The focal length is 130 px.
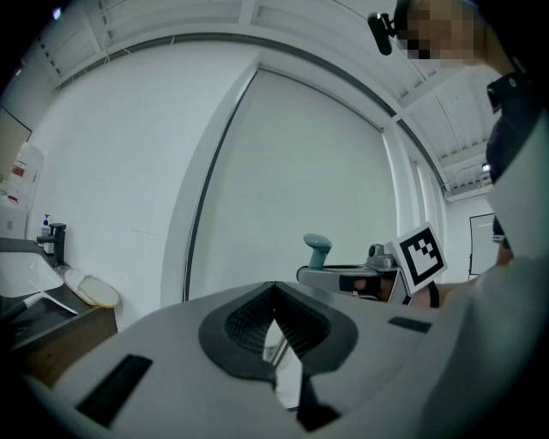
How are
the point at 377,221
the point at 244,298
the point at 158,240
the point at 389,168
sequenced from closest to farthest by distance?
the point at 244,298, the point at 158,240, the point at 377,221, the point at 389,168

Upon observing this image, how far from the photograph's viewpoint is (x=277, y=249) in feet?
2.10

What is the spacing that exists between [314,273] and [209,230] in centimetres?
54.3

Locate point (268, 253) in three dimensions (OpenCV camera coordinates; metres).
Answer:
(-0.025, 0.174, 0.627)

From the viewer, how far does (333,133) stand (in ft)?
3.01

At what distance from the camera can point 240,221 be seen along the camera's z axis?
0.61 meters

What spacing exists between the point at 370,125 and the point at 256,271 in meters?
1.99

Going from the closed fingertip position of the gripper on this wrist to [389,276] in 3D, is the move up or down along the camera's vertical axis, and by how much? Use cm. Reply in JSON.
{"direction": "down", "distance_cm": 2.1}

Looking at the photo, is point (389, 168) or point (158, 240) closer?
point (158, 240)

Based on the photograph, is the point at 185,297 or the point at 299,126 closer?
the point at 185,297

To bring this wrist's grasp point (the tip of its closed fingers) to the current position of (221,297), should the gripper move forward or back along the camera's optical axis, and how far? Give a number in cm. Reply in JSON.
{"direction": "back", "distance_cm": 4.0}

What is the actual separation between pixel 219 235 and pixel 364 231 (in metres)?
0.96

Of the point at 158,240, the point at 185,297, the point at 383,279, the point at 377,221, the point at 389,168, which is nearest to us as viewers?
the point at 383,279

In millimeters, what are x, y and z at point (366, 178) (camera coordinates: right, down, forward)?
(793, -340, 946)

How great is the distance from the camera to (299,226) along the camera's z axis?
2.273 feet

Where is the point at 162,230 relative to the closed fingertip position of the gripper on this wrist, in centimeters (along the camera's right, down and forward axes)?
(-37.4, -1.4, 23.8)

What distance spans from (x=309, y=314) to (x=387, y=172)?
168.4 cm

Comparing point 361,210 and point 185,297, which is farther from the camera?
point 361,210

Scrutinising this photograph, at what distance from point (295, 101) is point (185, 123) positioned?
92.4cm

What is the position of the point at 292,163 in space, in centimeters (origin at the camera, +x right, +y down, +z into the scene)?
(10.9, -33.3, 74.2)

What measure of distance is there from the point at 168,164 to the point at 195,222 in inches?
11.22

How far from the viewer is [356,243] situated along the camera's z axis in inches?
31.50

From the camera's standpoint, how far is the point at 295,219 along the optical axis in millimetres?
692

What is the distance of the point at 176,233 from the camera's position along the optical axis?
411mm

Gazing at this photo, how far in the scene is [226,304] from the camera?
0.06 metres

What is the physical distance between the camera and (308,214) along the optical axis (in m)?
0.72

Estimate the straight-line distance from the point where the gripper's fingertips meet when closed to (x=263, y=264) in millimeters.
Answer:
535
